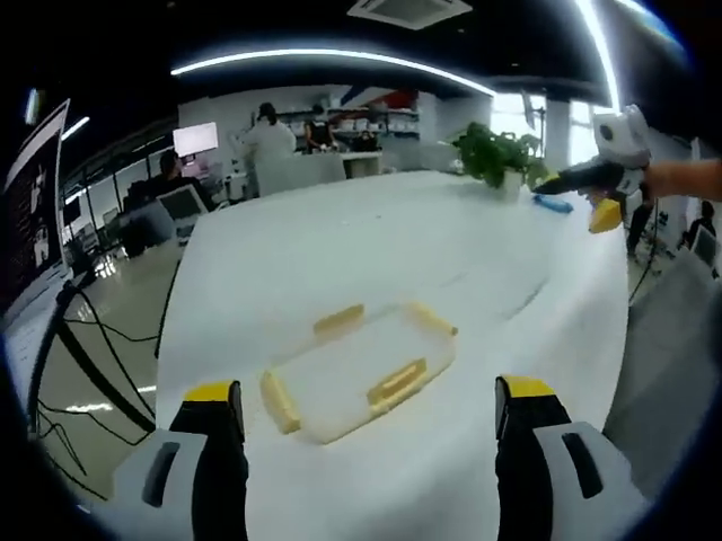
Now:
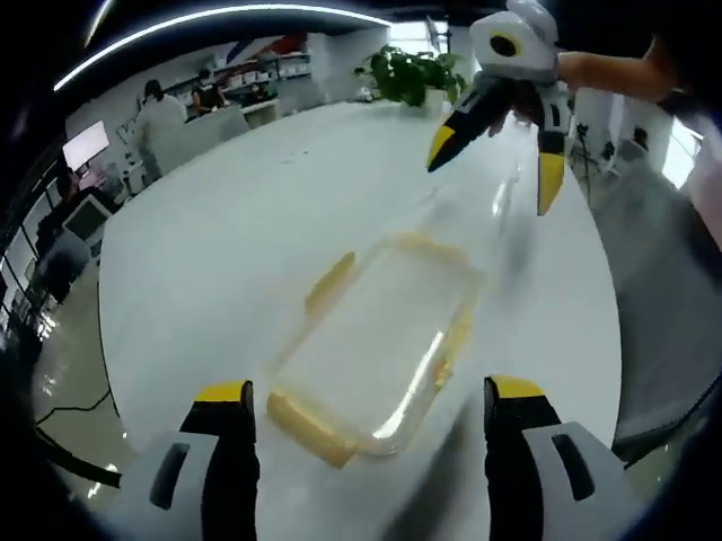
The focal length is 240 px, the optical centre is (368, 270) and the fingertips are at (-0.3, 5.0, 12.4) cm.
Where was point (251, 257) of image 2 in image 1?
[299, 285]
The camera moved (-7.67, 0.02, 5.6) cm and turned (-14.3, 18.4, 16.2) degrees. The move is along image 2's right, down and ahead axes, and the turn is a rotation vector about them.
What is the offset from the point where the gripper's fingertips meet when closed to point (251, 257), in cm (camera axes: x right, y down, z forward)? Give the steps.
Match in image 1: (299, 285)
Lens distortion: too large to triangulate
Depth by eye ≈ 24.2 cm
Right of the camera ≈ -13.0 cm
Down from the camera ≈ -1.5 cm
Offset = (right, down, depth) − fingertips = (-13.0, -1.5, 24.2) − (-0.3, 5.0, 12.4) = (-12.7, -6.5, 11.8) cm
Between the fingers? no
